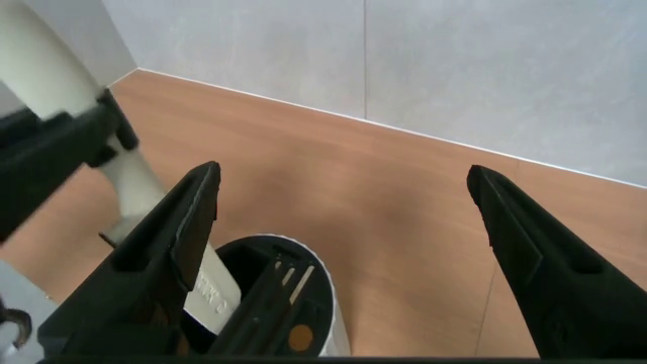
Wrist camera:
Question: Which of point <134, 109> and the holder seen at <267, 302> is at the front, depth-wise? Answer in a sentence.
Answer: Between point <134, 109> and the holder seen at <267, 302>, the lens is nearest to the holder seen at <267, 302>.

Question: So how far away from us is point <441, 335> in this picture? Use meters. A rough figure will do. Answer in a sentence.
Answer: Measured from the camera, point <441, 335> is 0.43 m away.

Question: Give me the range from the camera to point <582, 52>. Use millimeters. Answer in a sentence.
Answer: Point <582, 52> sits 460 mm from the camera.

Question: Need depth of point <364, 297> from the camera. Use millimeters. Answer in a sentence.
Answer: The distance from the camera to point <364, 297> is 474 mm.

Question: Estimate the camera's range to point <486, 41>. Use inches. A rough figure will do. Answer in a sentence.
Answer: The distance from the camera to point <486, 41> is 20 in.

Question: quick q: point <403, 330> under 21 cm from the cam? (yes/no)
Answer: no

